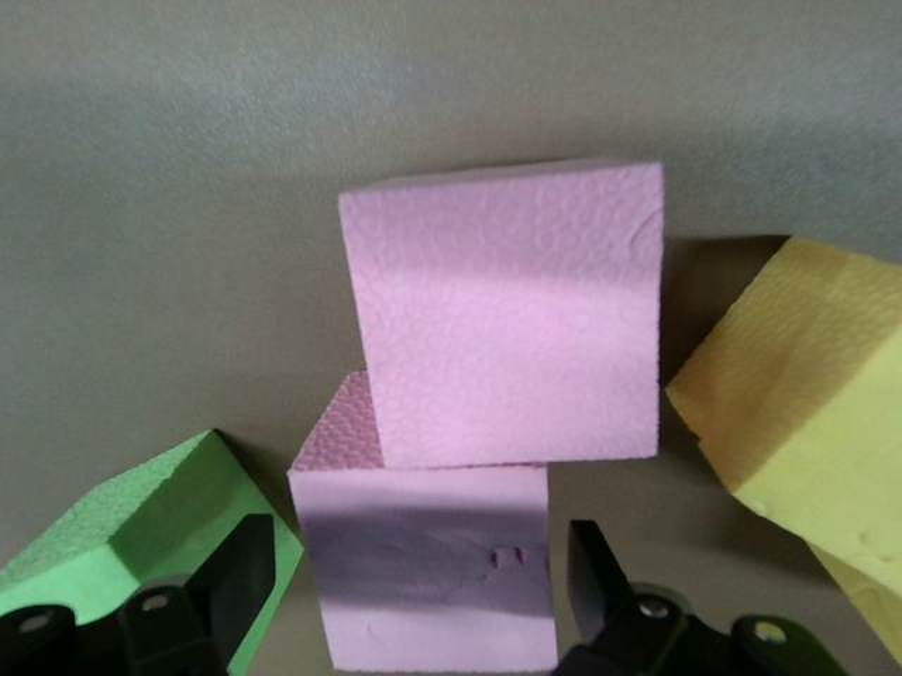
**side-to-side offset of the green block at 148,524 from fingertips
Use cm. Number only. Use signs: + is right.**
-7.8

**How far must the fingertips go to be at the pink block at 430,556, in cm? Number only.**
3.4

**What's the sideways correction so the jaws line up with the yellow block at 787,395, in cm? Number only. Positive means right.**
8.5

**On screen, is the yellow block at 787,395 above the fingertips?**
yes

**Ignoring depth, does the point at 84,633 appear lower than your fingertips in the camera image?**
yes

